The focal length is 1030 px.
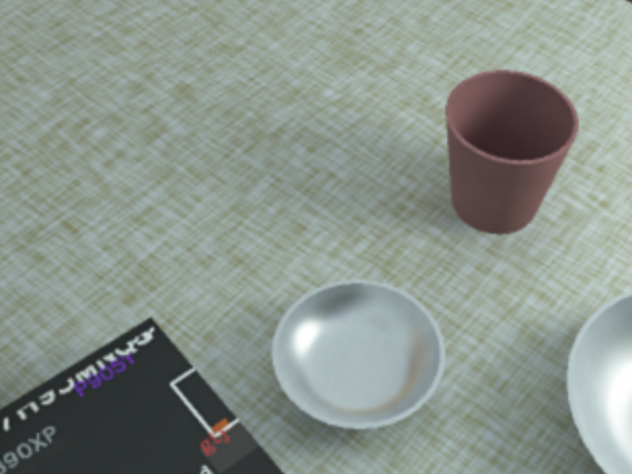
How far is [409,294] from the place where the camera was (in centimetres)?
64.6

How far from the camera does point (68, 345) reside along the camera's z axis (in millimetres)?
651

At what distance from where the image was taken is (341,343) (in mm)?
647

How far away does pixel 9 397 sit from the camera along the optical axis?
62.9cm

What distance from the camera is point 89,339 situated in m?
0.65

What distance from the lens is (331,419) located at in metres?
0.59

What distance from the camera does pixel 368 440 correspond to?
0.61 metres
